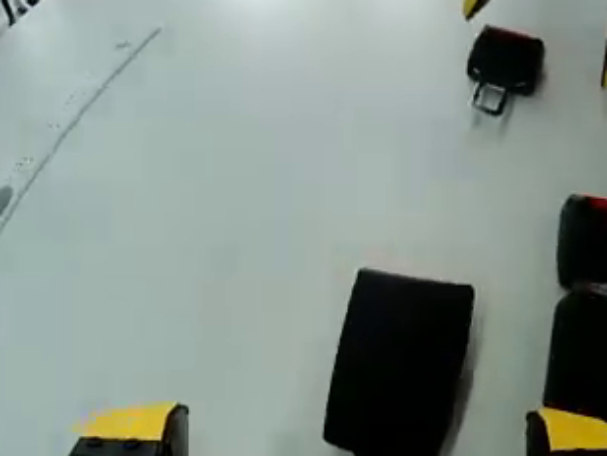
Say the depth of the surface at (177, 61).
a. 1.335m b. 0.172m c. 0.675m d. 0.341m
d
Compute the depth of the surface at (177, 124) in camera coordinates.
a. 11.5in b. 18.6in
a
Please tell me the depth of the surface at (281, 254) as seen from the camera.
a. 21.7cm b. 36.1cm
a
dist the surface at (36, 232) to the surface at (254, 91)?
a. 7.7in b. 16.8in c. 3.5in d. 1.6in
a
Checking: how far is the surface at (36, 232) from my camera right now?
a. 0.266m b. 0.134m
a
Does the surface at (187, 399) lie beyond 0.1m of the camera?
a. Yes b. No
a
